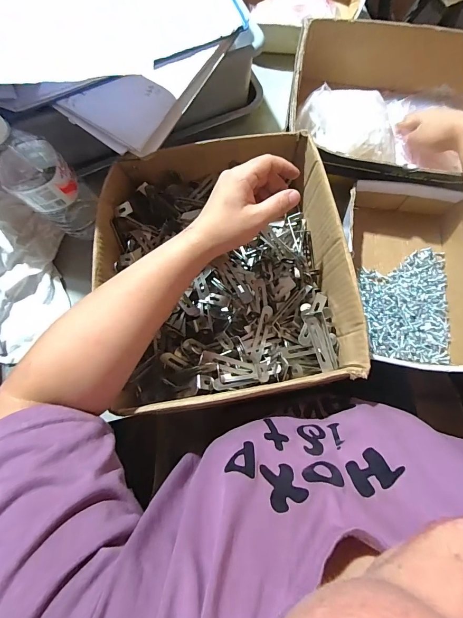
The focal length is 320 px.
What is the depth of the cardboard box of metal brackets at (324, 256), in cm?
40.6
